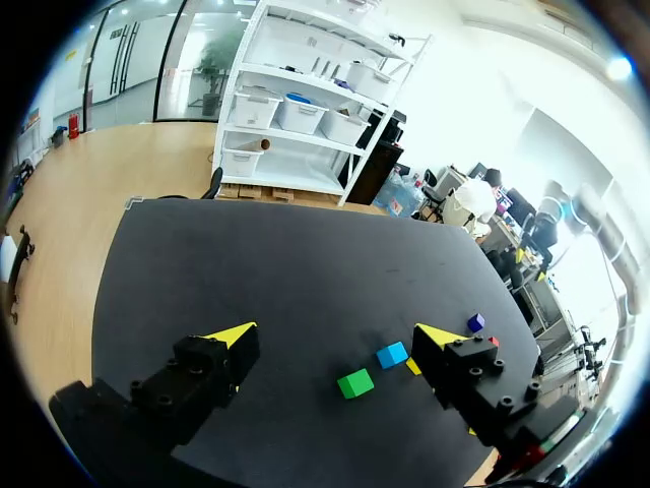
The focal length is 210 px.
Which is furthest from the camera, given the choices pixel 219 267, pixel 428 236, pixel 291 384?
pixel 428 236

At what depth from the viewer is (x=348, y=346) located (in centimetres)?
29.3

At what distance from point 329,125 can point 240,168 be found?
710mm

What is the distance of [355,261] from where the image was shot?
42.2 centimetres

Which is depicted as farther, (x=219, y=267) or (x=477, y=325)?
(x=477, y=325)

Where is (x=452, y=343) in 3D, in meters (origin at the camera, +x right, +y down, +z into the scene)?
(0.049, 0.039, 0.074)

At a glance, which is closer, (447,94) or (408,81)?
(408,81)

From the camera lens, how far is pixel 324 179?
1.917 metres

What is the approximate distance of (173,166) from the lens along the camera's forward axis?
1.487 meters

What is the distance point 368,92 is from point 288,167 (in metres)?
0.944

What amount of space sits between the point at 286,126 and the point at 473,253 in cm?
130.3

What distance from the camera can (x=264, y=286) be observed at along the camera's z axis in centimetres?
30.8

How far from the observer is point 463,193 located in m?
1.837

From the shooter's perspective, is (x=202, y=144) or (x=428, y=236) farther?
(x=202, y=144)

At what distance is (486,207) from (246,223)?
226.0 cm

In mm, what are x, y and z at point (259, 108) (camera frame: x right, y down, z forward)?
(-445, -834, 1012)

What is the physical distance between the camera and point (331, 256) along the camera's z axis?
40.5 cm

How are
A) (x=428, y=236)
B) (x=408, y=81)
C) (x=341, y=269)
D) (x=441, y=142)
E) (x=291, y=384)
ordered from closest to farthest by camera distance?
(x=291, y=384)
(x=341, y=269)
(x=428, y=236)
(x=408, y=81)
(x=441, y=142)

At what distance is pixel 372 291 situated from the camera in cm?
38.6

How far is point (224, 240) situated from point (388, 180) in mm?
2064

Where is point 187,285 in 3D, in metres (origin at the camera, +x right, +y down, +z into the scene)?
(-0.211, 0.052, 0.251)

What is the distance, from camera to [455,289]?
0.505 metres

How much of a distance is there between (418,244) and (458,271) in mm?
163
